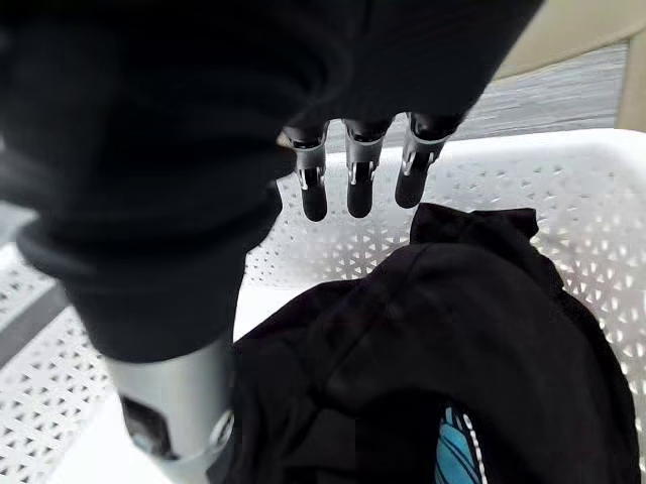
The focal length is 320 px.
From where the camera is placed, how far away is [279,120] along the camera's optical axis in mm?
60

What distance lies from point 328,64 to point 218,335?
0.204ft

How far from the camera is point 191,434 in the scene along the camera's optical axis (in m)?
0.083

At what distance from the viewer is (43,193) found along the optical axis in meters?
0.049

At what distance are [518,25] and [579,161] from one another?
186 millimetres

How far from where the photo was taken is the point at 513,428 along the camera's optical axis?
129mm

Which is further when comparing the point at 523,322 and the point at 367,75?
the point at 523,322

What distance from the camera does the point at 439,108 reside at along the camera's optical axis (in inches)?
3.45

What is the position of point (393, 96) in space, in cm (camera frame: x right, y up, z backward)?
(2.1, 4.0, -7.9)

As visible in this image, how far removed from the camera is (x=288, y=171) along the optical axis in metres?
0.070

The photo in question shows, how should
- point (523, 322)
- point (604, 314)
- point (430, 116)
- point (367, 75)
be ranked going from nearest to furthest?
1. point (367, 75)
2. point (430, 116)
3. point (523, 322)
4. point (604, 314)

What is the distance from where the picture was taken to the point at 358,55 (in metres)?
0.063

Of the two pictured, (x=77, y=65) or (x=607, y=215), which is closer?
(x=77, y=65)

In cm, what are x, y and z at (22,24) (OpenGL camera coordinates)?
(-3.5, 2.8, -3.8)

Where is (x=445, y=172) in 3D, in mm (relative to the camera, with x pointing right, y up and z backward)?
(99, 61, -229)

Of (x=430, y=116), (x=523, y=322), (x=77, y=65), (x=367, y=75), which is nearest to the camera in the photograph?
(x=77, y=65)

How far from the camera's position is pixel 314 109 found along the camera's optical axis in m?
0.076

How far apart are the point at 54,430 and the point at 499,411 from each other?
1.038 feet

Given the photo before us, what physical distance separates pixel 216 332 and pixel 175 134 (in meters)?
0.045

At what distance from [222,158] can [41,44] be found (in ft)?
0.085

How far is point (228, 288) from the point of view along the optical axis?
71 millimetres

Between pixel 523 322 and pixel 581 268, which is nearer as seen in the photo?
pixel 523 322

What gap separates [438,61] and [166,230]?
0.067 metres
